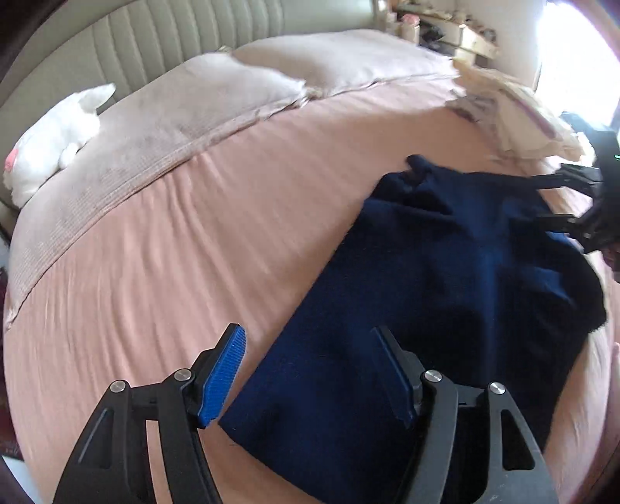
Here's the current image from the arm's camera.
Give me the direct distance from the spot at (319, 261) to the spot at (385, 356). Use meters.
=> 0.123 m
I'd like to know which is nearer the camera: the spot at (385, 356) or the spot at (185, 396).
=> the spot at (185, 396)
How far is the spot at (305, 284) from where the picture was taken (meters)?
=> 0.194 m
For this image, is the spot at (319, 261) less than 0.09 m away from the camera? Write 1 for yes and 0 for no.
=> 0
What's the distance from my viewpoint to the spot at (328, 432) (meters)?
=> 0.122 m
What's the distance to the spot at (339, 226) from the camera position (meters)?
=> 0.219 m
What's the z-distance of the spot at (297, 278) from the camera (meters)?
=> 0.197 m
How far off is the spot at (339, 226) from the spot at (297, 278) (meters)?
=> 0.064 m
